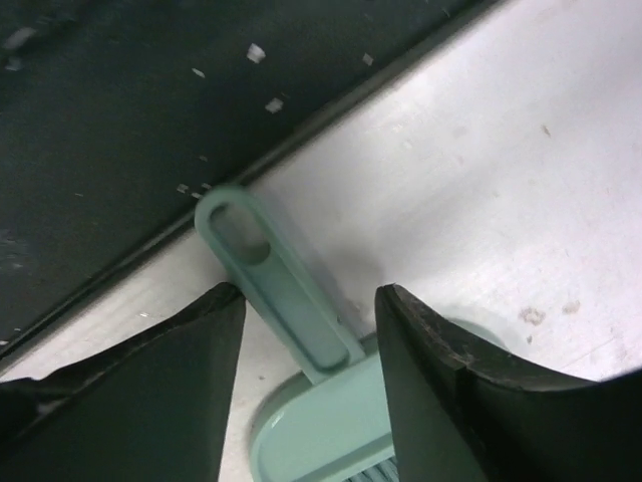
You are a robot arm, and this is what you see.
Depth reading at the spot at column 66, row 67, in millimetres? Digits only.
114

Depth reading at the spot at column 183, row 278, in millimetres? Digits only.
146

Depth reading at the spot at column 332, row 225, in millimetres? Digits only.
145

